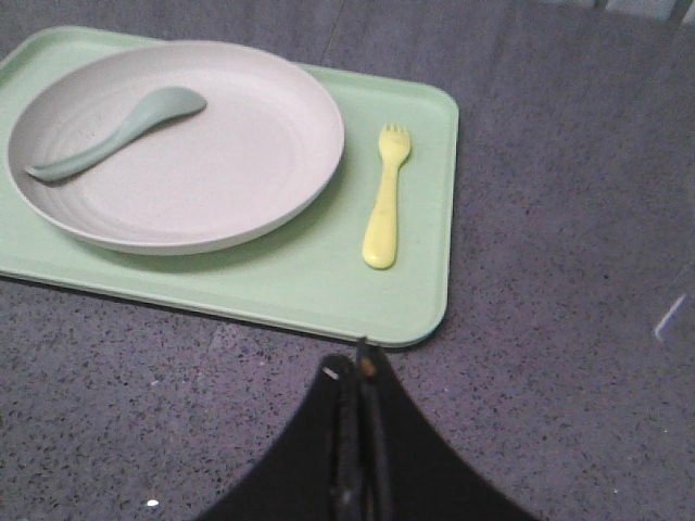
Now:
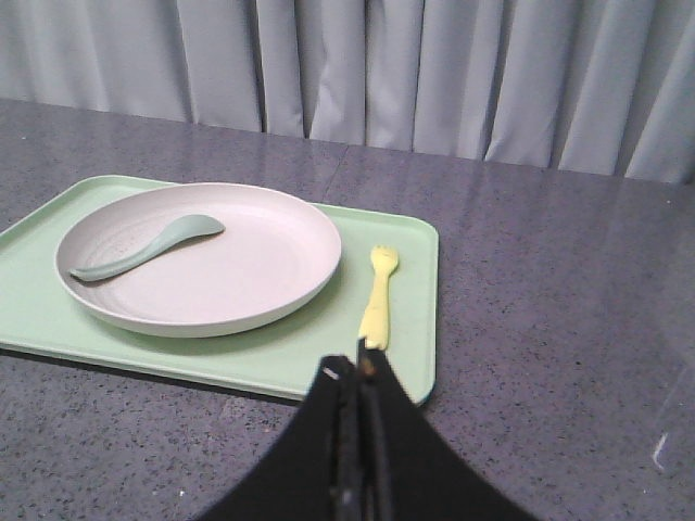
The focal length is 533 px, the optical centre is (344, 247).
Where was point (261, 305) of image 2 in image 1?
[252, 207]
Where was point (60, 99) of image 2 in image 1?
out of view
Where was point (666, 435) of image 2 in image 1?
[694, 365]
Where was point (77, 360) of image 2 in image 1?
[47, 282]
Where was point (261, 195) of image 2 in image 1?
[248, 60]
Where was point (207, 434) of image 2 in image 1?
[197, 369]
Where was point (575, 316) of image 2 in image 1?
[608, 216]
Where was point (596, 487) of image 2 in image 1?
[614, 428]
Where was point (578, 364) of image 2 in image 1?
[606, 278]
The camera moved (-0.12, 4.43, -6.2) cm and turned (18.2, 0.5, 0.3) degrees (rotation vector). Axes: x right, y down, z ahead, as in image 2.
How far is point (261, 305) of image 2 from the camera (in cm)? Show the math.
In image 1: (252, 207)
Lens distortion: small
Corrected for the turn = (252, 207) rotated by (-18.2, -0.5, -0.3) degrees = (245, 380)
Parallax in y = 380 − 305 = 75 px
Pixels from centre = 380 − 247 = 133 px
Depth = (focal length × move down − pixels from centre × move ahead) ÷ parallax = (533 × 4.43 − 133 × (-6.2)) ÷ 75 = (2361.19 − (-824.6)) ÷ 75 = 3185.79 ÷ 75 = 42.5 cm
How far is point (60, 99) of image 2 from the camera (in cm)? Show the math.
In image 1: out of view, so can't triangulate
Depth by eye ≈ 82.7 cm
